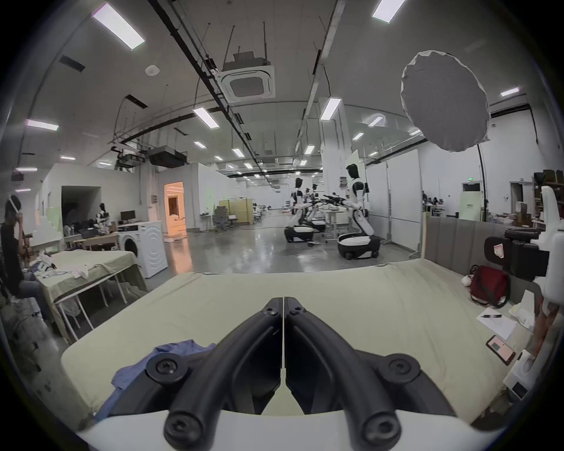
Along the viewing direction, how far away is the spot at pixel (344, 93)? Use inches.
Approx. 184.6 inches
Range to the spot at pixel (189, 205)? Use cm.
Approx. 647.4 centimeters
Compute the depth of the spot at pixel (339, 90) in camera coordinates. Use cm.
Approx. 449.6 centimeters
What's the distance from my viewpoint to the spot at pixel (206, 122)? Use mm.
Approx. 3774 millimeters
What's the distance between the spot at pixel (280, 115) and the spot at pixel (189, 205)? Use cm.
Approx. 565.0 centimeters
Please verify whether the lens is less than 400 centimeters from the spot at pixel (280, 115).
No
